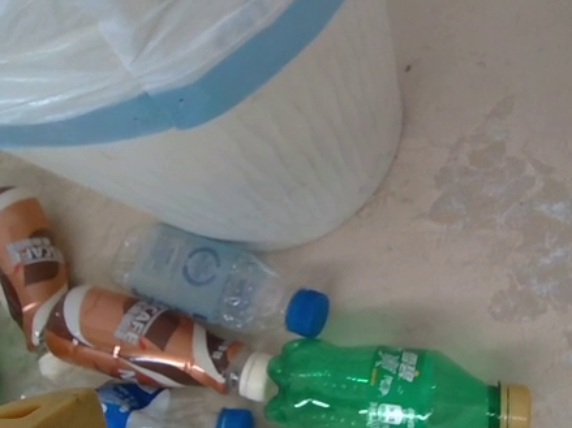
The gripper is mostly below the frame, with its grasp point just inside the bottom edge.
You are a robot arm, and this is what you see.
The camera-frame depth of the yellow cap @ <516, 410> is 292 mm.
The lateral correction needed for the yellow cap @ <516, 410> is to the right.
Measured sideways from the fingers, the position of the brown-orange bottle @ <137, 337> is 153 mm to the left.
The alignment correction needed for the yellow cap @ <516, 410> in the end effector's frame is 90 mm to the right and 152 mm down.
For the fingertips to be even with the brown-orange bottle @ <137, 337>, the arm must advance 209 mm.
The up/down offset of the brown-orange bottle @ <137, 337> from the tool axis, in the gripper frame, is 152 mm down.
